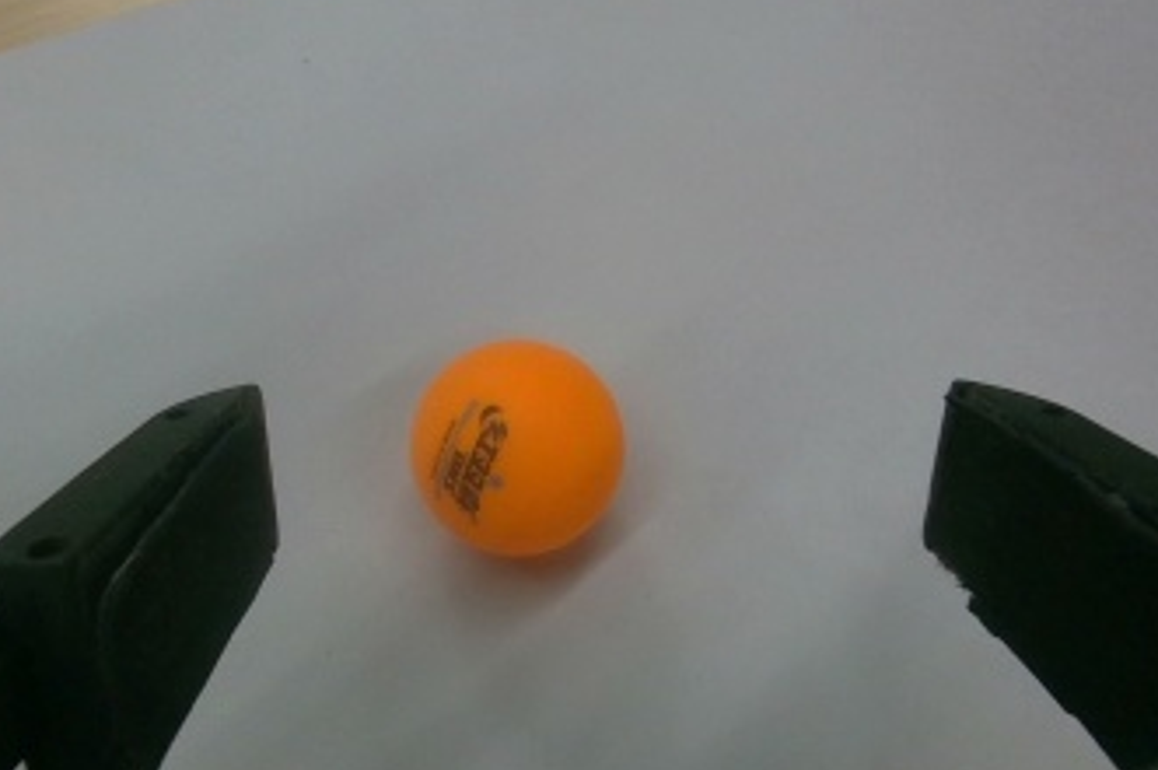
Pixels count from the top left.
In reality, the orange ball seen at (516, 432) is 3.7 centimeters wide.
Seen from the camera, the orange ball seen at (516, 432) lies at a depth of 12.5 centimeters.
